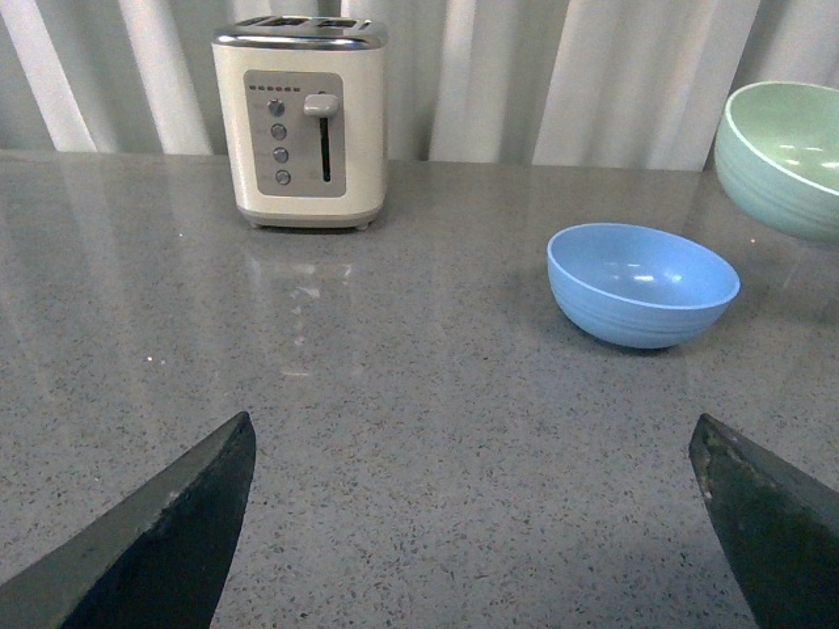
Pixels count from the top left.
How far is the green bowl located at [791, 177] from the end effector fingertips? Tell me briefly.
Around 12.7 inches, I'd say.

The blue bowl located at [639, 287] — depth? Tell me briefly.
The depth is 16.6 inches.

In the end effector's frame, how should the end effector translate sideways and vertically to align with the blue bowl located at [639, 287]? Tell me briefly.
Move 6.7 inches to the right and 4.6 inches down.

